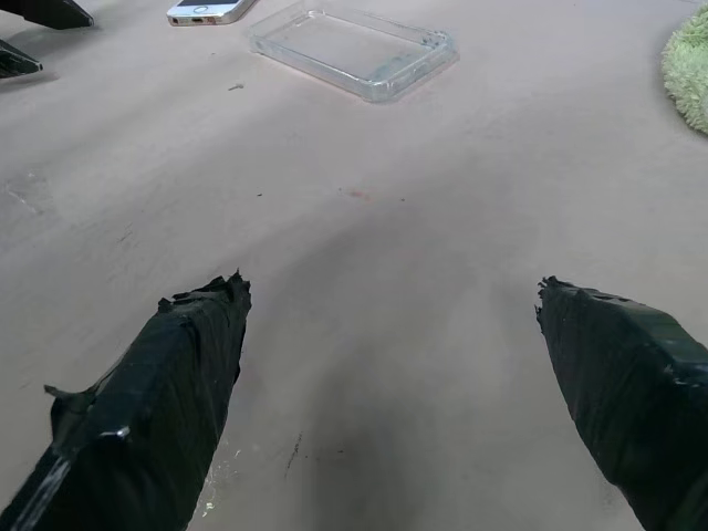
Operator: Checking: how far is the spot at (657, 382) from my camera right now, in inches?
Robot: Around 2.4 inches.
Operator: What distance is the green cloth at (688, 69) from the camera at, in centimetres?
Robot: Around 17.6 centimetres.
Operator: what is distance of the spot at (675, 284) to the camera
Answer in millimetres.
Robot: Around 127 millimetres.
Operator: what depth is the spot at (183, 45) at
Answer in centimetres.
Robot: Around 29.2 centimetres.
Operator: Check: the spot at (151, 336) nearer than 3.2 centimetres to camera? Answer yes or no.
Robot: No.
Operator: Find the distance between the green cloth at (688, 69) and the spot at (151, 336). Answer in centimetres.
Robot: Around 22.1 centimetres.
